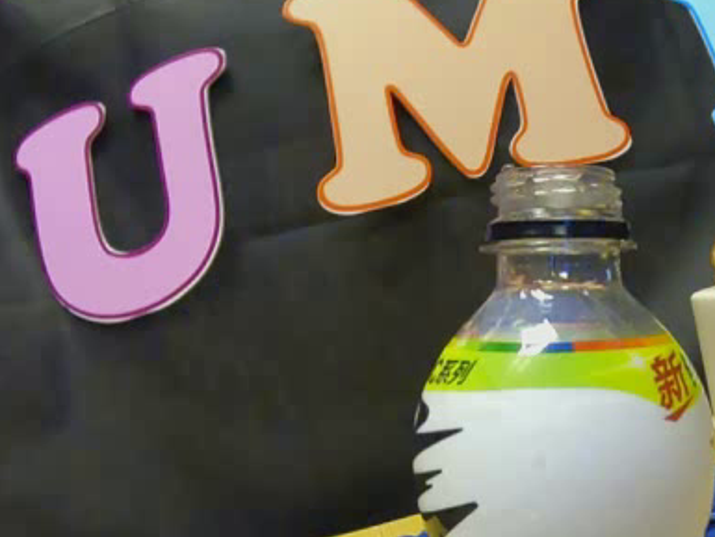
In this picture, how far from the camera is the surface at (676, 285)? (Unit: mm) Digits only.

631

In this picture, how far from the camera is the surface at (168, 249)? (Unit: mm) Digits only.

673

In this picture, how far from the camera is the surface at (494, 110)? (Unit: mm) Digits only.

641

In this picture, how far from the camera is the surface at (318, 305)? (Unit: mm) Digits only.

652

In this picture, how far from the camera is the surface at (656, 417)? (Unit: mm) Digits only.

82

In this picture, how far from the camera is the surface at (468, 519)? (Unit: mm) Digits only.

90

